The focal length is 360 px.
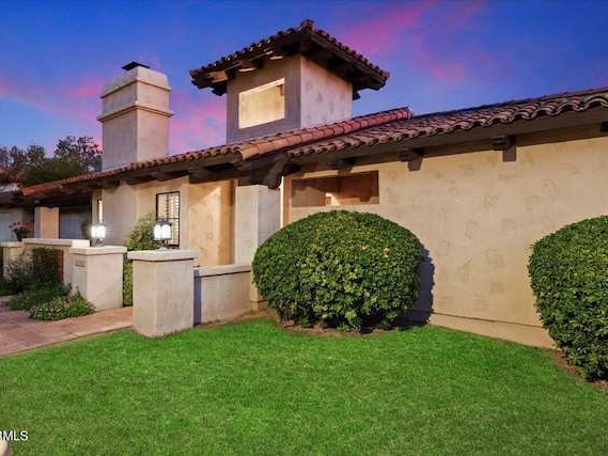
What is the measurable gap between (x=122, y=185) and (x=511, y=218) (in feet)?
39.3

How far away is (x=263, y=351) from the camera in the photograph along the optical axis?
5526 millimetres

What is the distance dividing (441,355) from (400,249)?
1.72 m

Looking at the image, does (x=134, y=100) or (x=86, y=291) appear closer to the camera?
(x=86, y=291)

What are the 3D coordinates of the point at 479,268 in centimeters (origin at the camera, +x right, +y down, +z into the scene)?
(310, 72, 657)

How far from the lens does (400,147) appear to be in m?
6.93

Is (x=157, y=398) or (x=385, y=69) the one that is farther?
(x=385, y=69)

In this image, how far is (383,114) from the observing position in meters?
11.6

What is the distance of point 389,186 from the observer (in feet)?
25.0

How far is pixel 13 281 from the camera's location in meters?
10.3

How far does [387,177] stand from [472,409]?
4.79m

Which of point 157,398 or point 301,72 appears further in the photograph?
point 301,72

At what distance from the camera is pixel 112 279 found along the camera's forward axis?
8554 millimetres

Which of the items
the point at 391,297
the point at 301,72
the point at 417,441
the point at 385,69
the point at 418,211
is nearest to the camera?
the point at 417,441

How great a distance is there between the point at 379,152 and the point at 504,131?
7.00 feet

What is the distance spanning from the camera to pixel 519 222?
20.3ft

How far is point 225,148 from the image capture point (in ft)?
26.4

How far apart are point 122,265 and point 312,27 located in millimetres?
7884

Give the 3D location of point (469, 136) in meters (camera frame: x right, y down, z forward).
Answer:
(2.76, -1.54, 6.18)

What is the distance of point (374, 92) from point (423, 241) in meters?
8.63

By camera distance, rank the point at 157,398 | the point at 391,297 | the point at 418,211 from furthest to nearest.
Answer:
1. the point at 418,211
2. the point at 391,297
3. the point at 157,398

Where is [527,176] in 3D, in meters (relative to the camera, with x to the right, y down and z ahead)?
(3.69, -0.85, 6.14)

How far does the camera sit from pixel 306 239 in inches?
253
